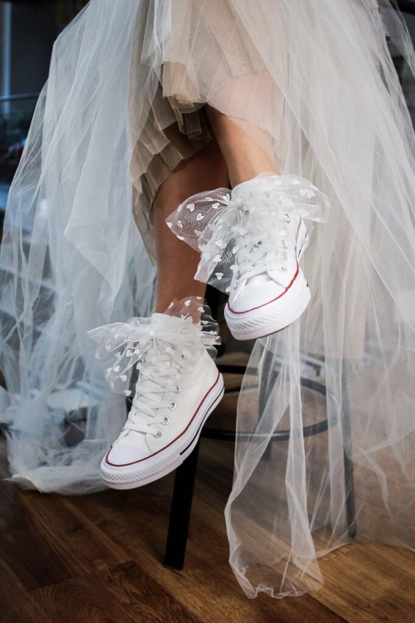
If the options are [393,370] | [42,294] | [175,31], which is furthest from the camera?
[42,294]

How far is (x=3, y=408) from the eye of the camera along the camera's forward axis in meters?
1.17

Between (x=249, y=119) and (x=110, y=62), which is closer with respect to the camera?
(x=249, y=119)

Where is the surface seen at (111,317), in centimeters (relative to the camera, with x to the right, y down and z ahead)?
(-17, 1, 110)

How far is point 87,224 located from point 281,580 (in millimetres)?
534

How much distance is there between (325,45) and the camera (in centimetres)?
81

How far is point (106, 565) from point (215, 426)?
545mm

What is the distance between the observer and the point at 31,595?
0.78 m

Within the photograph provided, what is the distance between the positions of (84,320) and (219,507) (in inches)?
14.9

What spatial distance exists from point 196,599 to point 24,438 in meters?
0.48

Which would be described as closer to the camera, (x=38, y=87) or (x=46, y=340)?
(x=46, y=340)

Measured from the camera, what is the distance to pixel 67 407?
121cm

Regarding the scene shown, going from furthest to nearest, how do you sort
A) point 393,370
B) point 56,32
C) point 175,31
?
1. point 56,32
2. point 393,370
3. point 175,31

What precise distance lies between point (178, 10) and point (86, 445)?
732 mm

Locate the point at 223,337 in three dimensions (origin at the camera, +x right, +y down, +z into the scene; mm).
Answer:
(40, 63, 1559)

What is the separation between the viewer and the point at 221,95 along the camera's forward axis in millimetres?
745

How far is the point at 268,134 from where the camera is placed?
30.2 inches

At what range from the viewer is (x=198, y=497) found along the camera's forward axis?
107 cm

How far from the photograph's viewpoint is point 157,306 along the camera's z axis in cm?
88

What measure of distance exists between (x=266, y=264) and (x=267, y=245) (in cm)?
3

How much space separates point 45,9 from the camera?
1.61 meters

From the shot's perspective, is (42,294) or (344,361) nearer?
(344,361)

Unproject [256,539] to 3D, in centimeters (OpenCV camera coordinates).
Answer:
(6, 29, 80)
